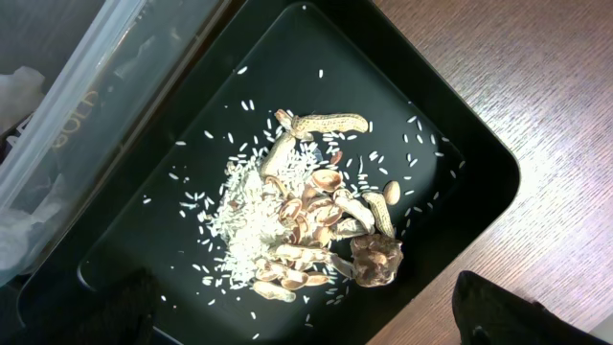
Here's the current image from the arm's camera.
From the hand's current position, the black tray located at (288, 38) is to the left.
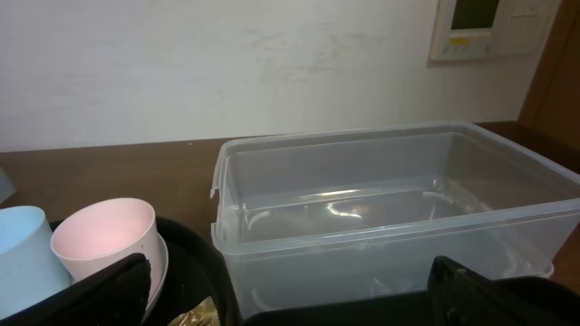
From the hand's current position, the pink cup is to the left.
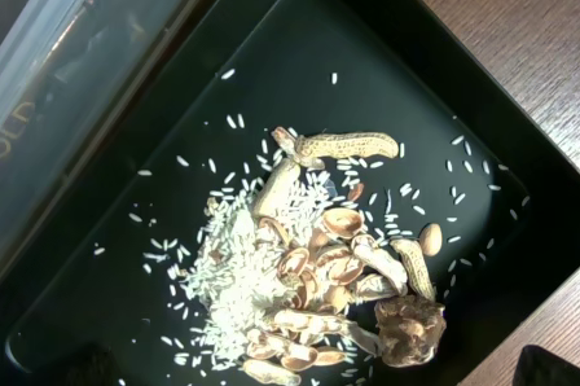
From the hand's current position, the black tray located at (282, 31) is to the left.
